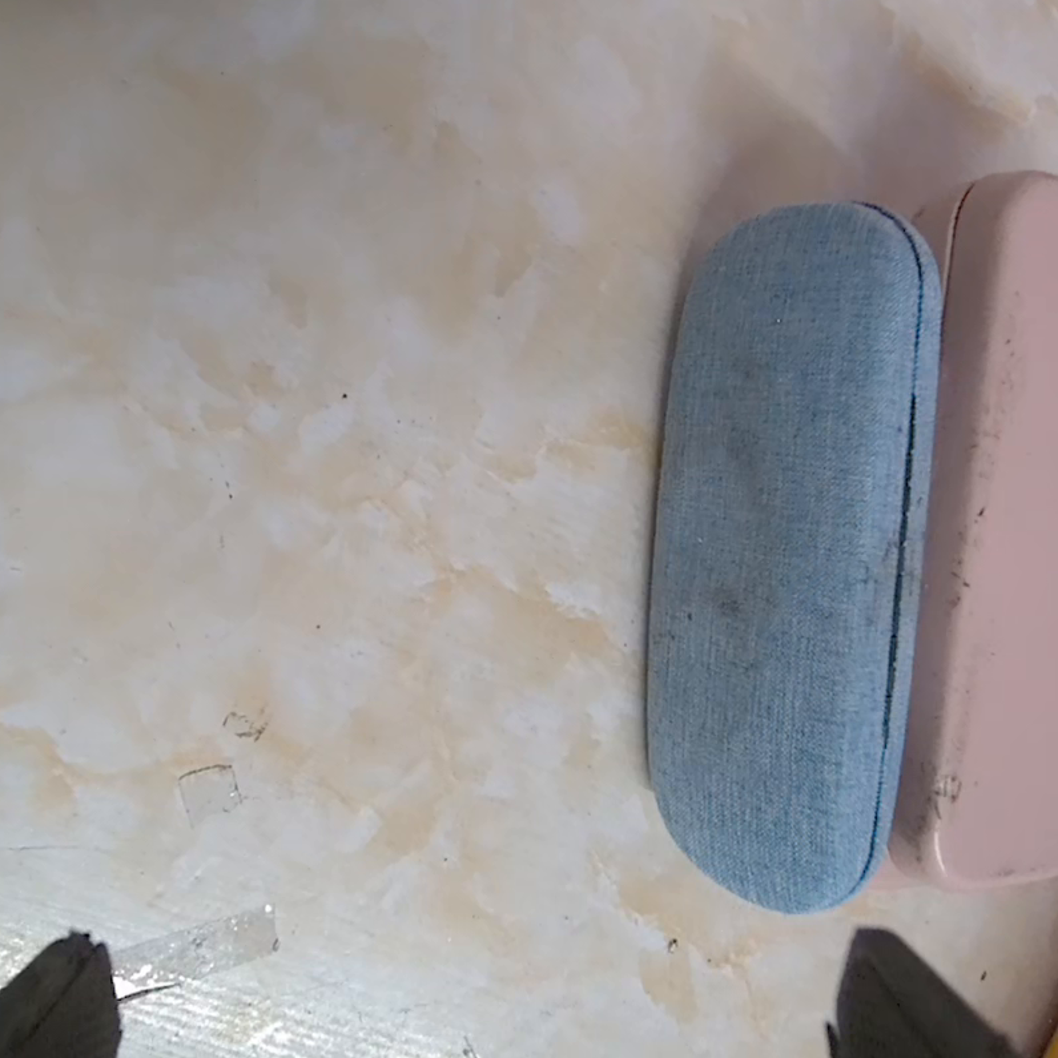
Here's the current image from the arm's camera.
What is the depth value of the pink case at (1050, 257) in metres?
Around 0.204 m.
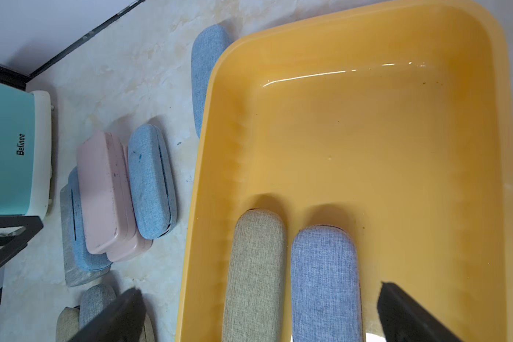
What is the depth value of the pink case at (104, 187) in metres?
Around 0.352 m.
